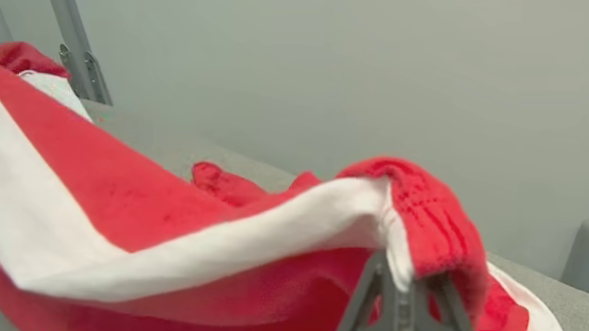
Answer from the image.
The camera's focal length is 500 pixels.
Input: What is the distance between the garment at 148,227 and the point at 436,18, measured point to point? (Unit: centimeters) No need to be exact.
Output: About 44 centimeters.
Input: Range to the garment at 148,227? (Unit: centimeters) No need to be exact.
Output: About 18 centimeters.
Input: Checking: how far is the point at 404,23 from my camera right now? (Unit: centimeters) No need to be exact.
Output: About 56 centimeters.
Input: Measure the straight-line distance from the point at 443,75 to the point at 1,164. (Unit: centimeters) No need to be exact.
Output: About 46 centimeters.
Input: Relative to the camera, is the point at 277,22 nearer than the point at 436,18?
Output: No.
